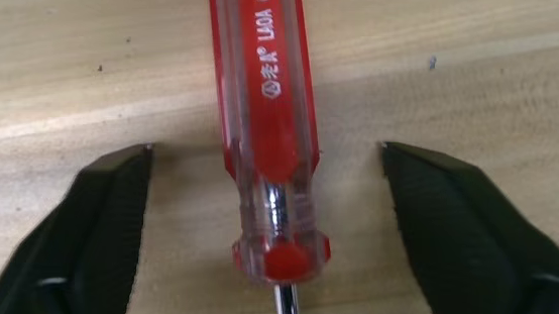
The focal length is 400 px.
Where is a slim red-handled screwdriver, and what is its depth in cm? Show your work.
Location: (270, 147)
Edges: (223, 139), (316, 130)
Apparent size = √((316 − 223)² + (139 − 130)²) = 93 px
Actual size ≈ 2.2 cm
Depth = focal length × actual size ÷ apparent size = 400 × 2.2 ÷ 93 = 9.5 cm
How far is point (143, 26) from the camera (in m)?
0.108
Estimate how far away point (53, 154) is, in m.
0.104
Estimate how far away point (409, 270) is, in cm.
9.5
